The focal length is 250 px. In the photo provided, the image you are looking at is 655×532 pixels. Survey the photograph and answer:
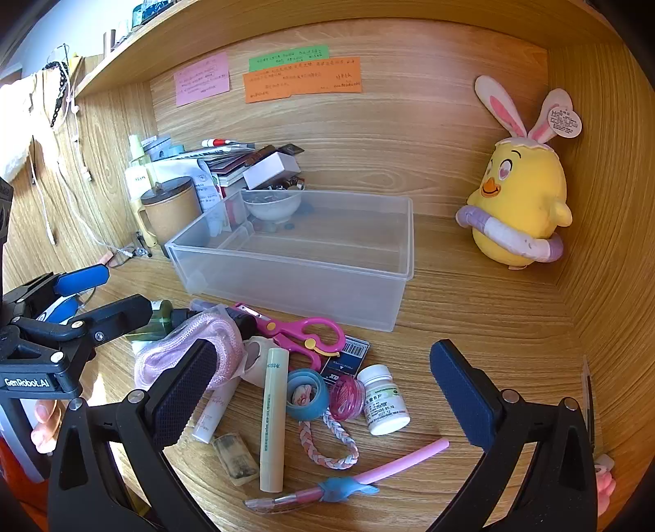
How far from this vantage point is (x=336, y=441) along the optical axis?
15.6 cm

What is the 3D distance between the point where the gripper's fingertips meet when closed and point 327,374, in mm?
82

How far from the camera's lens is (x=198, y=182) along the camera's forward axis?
36.3cm

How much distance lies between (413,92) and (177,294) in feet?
1.479

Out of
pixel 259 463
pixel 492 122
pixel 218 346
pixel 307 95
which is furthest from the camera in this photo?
pixel 307 95

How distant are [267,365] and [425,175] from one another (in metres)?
0.373

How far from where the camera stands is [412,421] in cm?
16.1

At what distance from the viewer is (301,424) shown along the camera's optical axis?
166 millimetres

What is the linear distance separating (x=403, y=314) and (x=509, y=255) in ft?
0.521

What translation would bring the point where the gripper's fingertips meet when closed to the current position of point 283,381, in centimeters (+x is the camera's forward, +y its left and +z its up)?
(3.4, 2.8, -4.0)

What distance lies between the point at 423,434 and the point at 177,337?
0.741 ft

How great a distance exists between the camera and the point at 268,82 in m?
0.342

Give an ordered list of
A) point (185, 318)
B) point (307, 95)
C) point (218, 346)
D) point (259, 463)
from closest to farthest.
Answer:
point (259, 463) < point (218, 346) < point (185, 318) < point (307, 95)

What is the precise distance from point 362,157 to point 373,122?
6.6 centimetres

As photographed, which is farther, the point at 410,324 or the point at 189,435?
the point at 410,324

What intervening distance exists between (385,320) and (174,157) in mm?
435

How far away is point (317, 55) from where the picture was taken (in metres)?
0.294

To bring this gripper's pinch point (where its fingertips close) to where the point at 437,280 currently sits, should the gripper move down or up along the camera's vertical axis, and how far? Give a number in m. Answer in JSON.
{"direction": "up", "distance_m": 0.026}

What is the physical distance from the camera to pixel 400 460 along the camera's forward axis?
0.431 ft

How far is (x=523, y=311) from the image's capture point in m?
0.227

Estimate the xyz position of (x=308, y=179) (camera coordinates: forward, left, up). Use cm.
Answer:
(44.0, 2.6, 16.8)

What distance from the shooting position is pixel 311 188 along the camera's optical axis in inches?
17.65

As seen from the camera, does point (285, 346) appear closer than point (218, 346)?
No

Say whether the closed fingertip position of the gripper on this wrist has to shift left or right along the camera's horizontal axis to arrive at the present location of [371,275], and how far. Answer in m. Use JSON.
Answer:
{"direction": "right", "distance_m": 0.037}

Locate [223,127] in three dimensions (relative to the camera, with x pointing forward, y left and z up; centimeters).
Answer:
(41.4, 19.6, 28.5)

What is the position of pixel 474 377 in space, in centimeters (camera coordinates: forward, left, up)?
(7.1, -5.3, -3.7)
